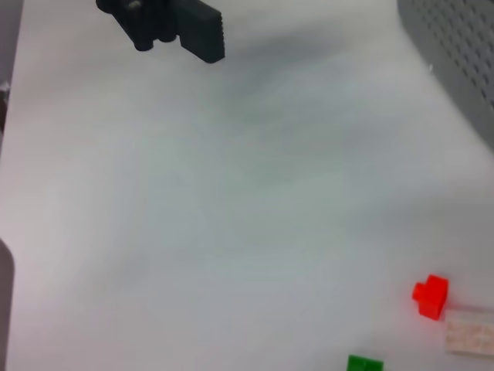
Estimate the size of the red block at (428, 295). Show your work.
Real size ≈ 2.1 cm
Opposite edges: (422, 314), (436, 276)
Size in pixels = √((436 - 422)² + (314 - 276)²) = 40 px
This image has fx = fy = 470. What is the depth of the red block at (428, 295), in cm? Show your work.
Depth = focal length · real size / size in pixels = 470 · 2.1 / 40 = 24.7 cm
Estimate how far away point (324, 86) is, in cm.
36.7
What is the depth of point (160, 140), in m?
0.375
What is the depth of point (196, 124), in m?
0.376
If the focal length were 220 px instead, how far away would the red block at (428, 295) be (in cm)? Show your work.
Depth = focal length · real size / size in pixels = 220 · 2.1 / 40 = 11.6 cm
